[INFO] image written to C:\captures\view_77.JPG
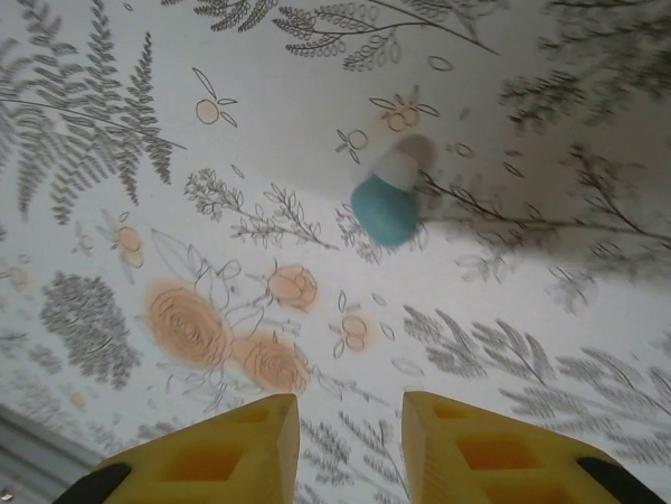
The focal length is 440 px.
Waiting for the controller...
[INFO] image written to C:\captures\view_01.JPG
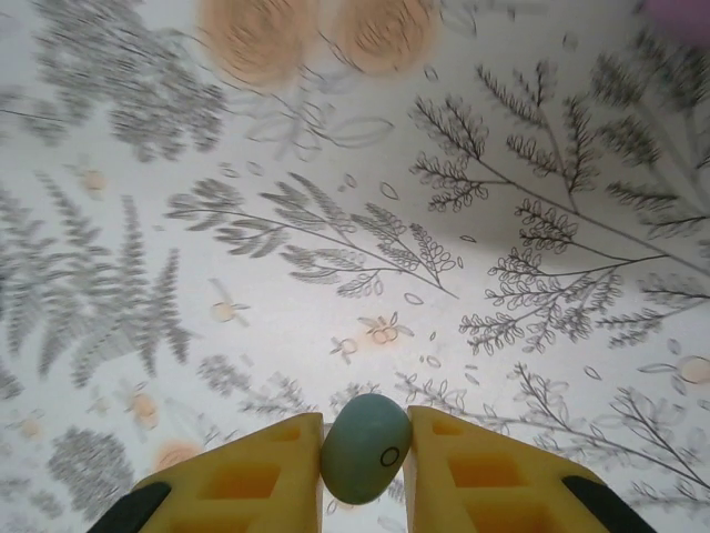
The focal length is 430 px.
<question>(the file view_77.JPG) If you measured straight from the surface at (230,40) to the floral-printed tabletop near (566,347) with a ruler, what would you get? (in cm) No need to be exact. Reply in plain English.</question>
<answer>Roughly 14 cm.</answer>
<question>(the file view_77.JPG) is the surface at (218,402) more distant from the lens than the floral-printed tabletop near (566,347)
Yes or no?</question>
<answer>Yes.</answer>
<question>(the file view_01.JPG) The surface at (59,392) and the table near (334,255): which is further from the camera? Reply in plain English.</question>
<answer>The surface at (59,392) is deeper.</answer>
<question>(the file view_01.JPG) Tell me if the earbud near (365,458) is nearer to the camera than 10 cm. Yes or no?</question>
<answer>Yes.</answer>
